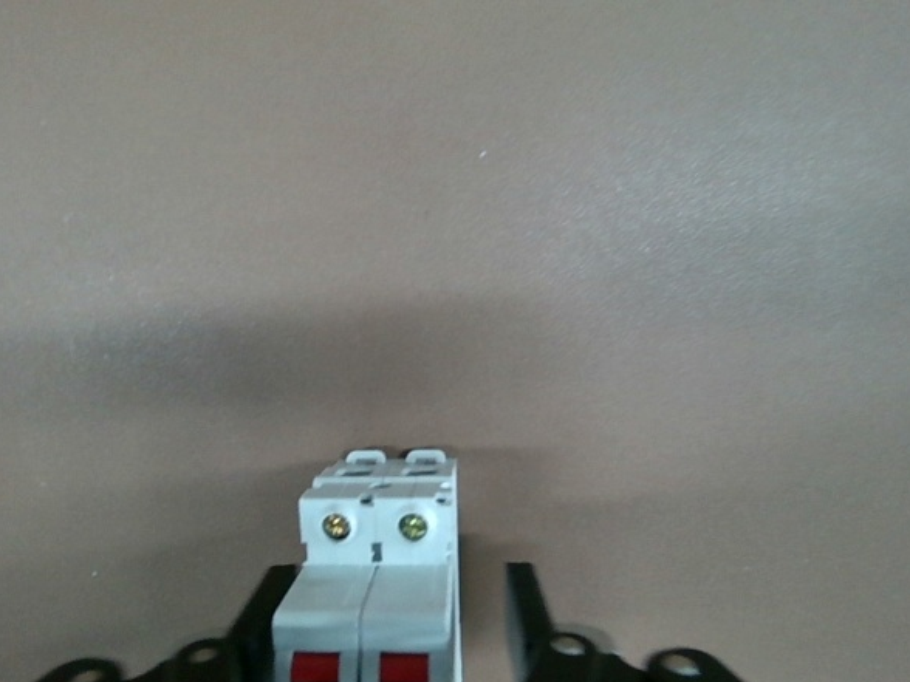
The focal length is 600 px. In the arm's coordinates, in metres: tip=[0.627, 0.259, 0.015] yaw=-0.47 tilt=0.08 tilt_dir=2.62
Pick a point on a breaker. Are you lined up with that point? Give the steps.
Breaker: at (366, 625)
Where the gripper would land: (400, 591)
Offset right in the image ≈ 0.001 m
Offset up in the image ≈ 0.017 m (measured parallel to the ground, though from here the point appears below the landing spot)
Image right, in the arm's axes = (cos(yaw), sin(yaw)) = (cos(-0.47), sin(-0.47)) = (0.892, -0.453)
Image up, in the arm's axes = (-sin(yaw), cos(yaw)) = (0.453, 0.892)
Move = offset right * image right + offset up * image up = 0.001 * (0.892, -0.453) + 0.017 * (0.453, 0.892) = (0.009, 0.015) m
Target = tip + move = (0.627, 0.259) + (0.009, 0.015) = (0.636, 0.274) m
Distance to move = sqrt(0.009^2 + 0.015^2) = 0.017 m
Lined up (within 0.02 m)? 0.017 < 0.02, so yes
